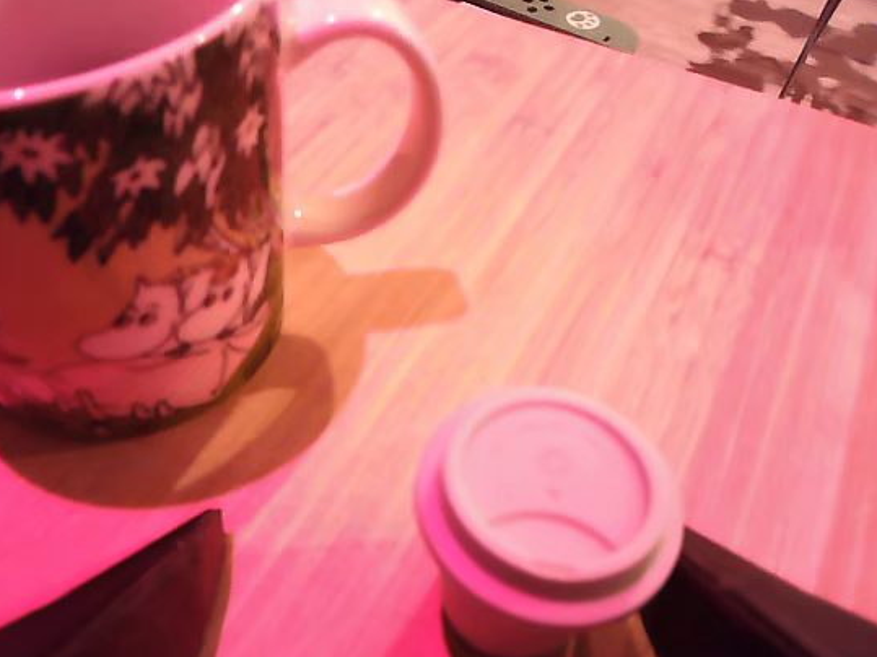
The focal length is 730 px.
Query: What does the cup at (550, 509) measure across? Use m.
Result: 0.034m
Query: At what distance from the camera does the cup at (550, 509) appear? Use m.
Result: 0.097m
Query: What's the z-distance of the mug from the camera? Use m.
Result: 0.099m
